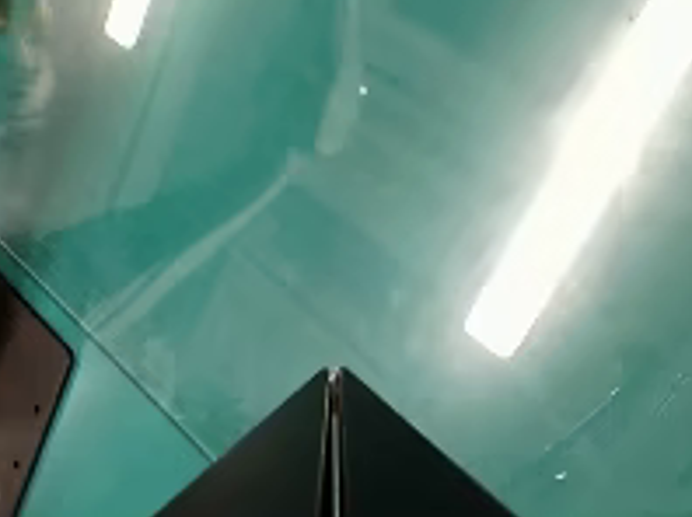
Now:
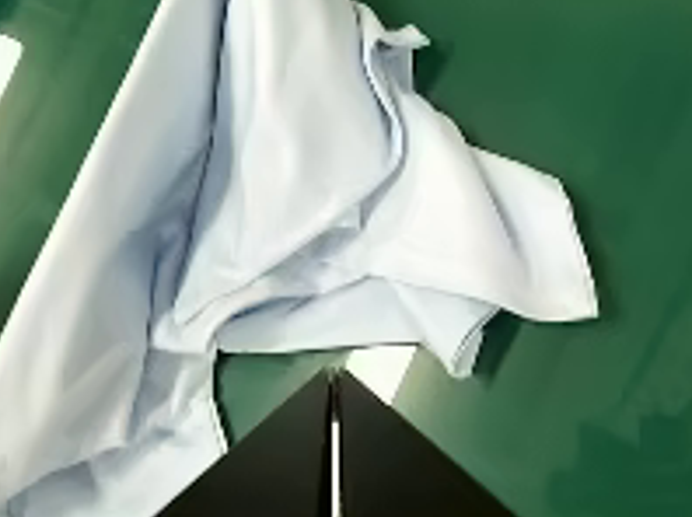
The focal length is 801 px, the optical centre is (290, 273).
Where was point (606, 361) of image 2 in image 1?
out of view
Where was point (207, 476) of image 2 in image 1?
on the gripper
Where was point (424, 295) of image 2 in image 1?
out of view
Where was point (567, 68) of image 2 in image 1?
out of view
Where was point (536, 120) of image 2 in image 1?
out of view
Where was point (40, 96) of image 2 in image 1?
out of view
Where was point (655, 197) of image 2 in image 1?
out of view
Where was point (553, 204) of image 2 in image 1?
out of view
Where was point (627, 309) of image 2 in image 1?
out of view
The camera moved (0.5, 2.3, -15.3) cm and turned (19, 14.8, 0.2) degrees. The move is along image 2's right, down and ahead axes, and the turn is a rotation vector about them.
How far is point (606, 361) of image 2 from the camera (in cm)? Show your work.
Match in image 1: out of view, so can't triangulate
Depth by eye: about 41.6 cm
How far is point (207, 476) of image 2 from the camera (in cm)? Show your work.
Match in image 1: it moves with the camera, so can't triangulate
Depth by eye: about 11.6 cm
